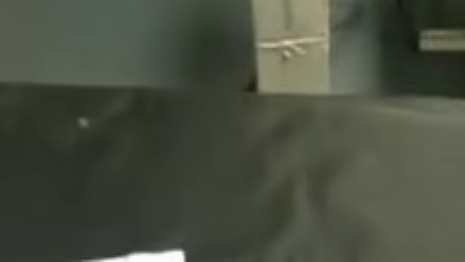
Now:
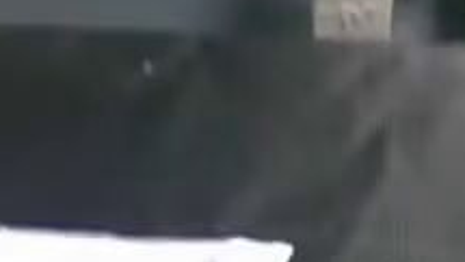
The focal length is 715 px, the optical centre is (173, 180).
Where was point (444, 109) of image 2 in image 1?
[346, 156]
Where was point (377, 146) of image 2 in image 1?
[286, 193]
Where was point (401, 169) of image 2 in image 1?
[306, 213]
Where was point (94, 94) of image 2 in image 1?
[35, 148]
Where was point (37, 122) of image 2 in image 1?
out of view
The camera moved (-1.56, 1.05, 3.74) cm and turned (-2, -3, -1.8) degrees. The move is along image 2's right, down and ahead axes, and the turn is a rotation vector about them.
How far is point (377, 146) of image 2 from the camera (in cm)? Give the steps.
Match in image 1: (286, 193)
Lens distortion: small
With the camera's turn undone = (286, 193) rotated by (2, 3, 1.8) degrees = (325, 172)
Disparity in x = 325 - 377 = -52 px
Pixels from centre = 325 - 173 = 152 px
Depth = (focal length * move right - pixels from centre * move ahead) / disparity = (715 * (-1.56) - 152 * 3.74) / (-52) = (-1115.4 - 568.48) / (-52) = -1683.88 / (-52) = 32.4 cm
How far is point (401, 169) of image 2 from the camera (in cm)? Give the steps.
Match in image 1: (306, 213)
Lens distortion: small
With the camera's turn undone = (306, 213) rotated by (2, 3, 1.8) degrees = (344, 193)
Disparity in x = 344 - 401 = -57 px
Pixels from centre = 344 - 173 = 171 px
Depth = (focal length * move right - pixels from centre * move ahead) / disparity = (715 * (-1.56) - 171 * 3.74) / (-57) = (-1115.4 - 639.54) / (-57) = -1754.94 / (-57) = 30.8 cm
